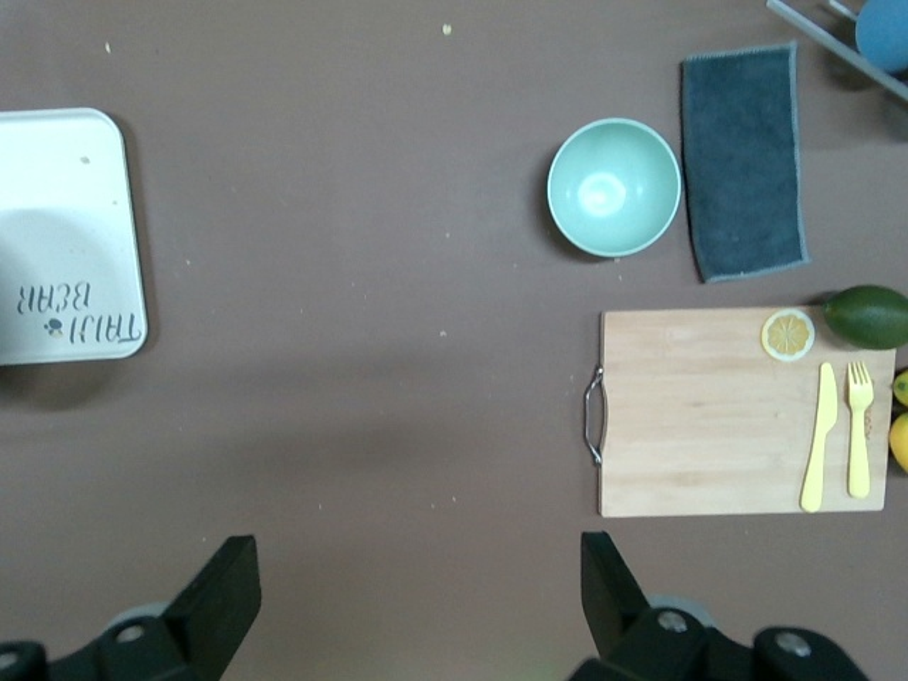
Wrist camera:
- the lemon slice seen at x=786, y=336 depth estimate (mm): 604
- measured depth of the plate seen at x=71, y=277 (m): 0.603
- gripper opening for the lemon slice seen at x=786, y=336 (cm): 5.8
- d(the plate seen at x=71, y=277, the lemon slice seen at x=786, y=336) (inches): 31.3
